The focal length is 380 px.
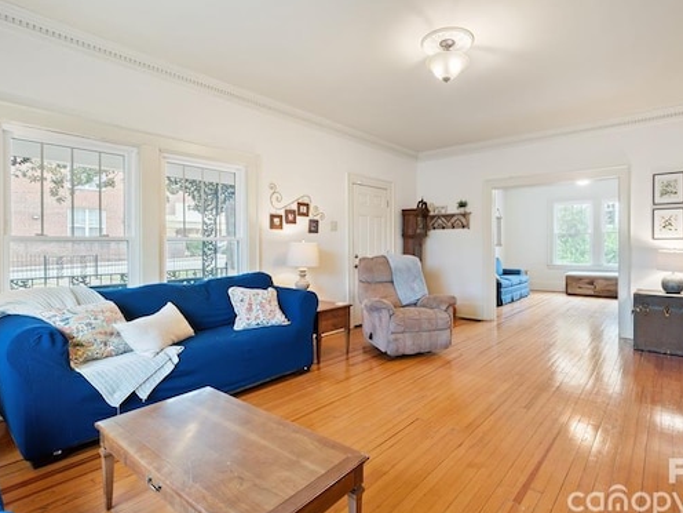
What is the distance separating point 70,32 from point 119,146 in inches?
31.5

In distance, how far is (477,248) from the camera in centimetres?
559

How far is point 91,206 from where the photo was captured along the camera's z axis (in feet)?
10.1

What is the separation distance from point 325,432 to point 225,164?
8.56 ft

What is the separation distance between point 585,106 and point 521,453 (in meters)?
3.64

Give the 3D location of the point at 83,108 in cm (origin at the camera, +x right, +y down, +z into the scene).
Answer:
(-189, -110, 292)

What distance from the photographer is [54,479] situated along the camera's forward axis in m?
2.04

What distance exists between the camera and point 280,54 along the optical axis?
2.98 meters

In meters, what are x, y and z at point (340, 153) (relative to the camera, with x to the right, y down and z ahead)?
(0.01, -1.34, 4.88)

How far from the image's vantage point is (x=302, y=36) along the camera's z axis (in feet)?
8.85

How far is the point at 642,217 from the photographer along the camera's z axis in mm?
4094

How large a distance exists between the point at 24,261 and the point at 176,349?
125 cm

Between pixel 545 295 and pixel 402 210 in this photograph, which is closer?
pixel 402 210

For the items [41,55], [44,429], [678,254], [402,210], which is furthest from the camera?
[402,210]

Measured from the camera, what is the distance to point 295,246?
3.99 meters

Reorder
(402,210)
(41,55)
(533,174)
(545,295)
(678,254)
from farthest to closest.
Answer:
1. (545,295)
2. (402,210)
3. (533,174)
4. (678,254)
5. (41,55)

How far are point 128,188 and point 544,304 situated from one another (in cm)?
692

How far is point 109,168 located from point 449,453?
3213mm

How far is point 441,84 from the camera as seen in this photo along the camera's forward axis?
3.41 metres

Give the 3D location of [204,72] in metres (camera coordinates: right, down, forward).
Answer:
(-1.19, -1.62, 3.37)

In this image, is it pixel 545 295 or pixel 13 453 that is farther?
pixel 545 295

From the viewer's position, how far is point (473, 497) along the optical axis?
1737 millimetres

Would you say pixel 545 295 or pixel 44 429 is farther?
pixel 545 295
